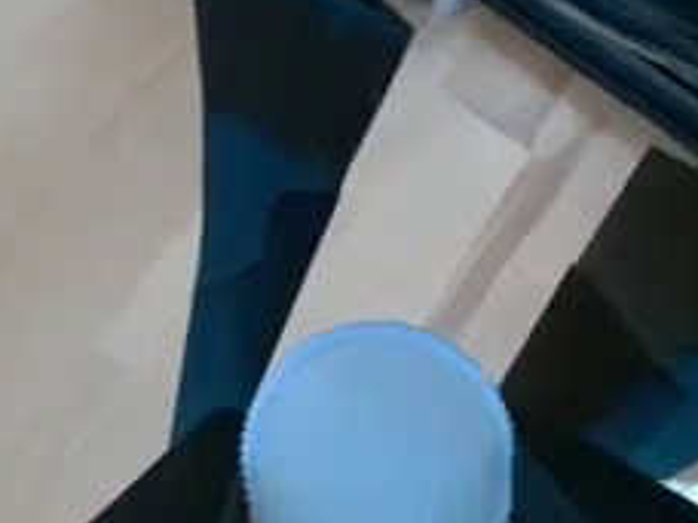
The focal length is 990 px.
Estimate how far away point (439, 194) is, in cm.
40.1
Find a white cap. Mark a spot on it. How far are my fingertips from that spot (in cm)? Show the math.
Where the fingertips would meet: pixel (377, 468), depth ≈ 10.9 cm
White cap: pixel (378, 429), depth ≈ 9.3 cm
Ahead = object depth - fingertip depth = 9.3 - 10.9 = -1.6 cm
Right of the fingertips ≈ -0.1 cm
Down from the fingertips ≈ -0.6 cm
Straight-line distance = sqrt(ahead^2 + right^2 + down^2) = sqrt((-1.6)^2 + (-0.1)^2 + (-0.6)^2) = 1.7 cm
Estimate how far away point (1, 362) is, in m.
0.325
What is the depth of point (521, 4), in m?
0.445
